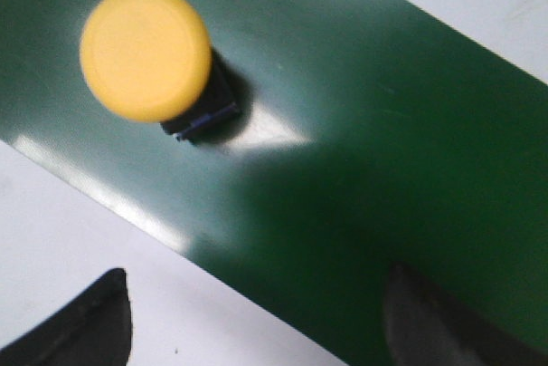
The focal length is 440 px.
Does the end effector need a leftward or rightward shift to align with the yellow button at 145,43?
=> Relative to my fingers, the yellow button at 145,43 is on my left.
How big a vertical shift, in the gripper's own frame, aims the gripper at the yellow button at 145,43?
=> Viewed through the wrist-mounted camera, the yellow button at 145,43 is displaced vertically from the gripper's boresight by 6.2 centimetres up.
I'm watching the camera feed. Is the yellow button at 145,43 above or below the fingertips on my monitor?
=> The yellow button at 145,43 appears above the fingertips in the photo.
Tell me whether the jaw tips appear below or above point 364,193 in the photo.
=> In the photo, the jaw tips are below point 364,193.
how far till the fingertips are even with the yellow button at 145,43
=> Looking down the gripper's axis, the fingertips are behind the yellow button at 145,43 by 3.7 centimetres.
